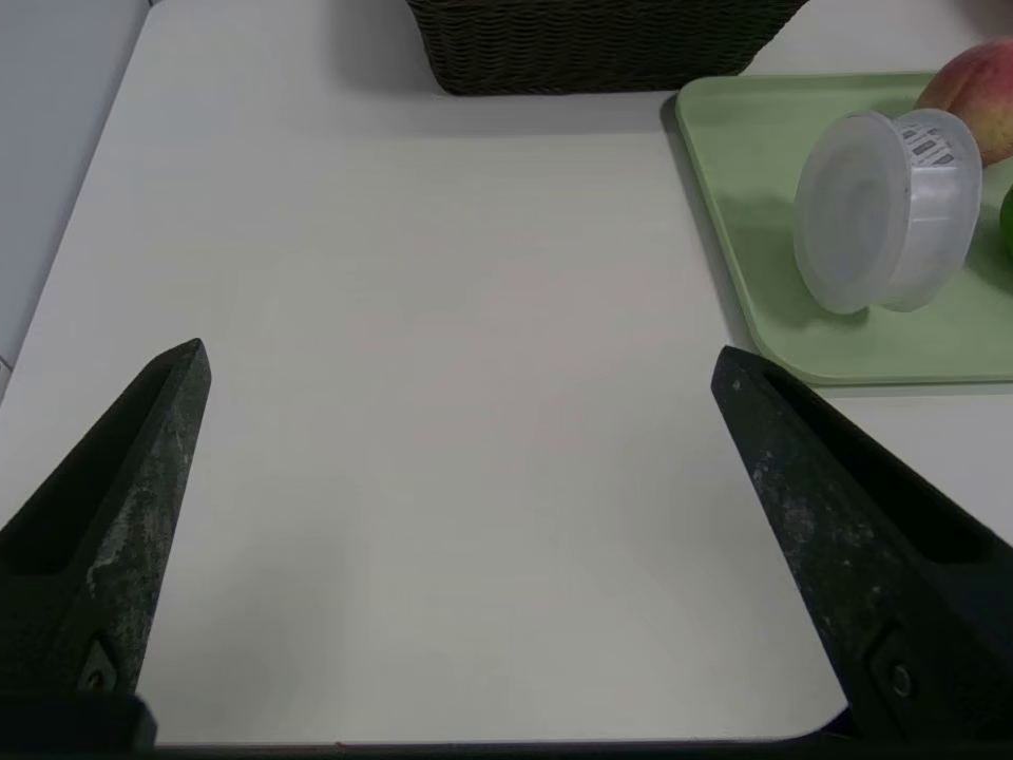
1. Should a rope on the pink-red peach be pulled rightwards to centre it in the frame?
No
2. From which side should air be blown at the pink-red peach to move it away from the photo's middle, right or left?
Left
